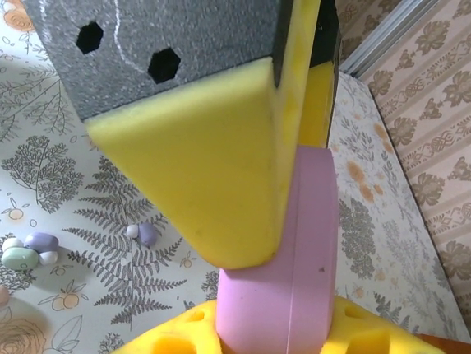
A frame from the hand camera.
Operator: How far forward of the tool tip is the earbuds seen at x=145, y=234, along the tool axis? No need to be exact.
Robot: 18 centimeters
Operator: is the earbuds seen at x=145, y=234 left of the jaws
Return a boolean.
Robot: true
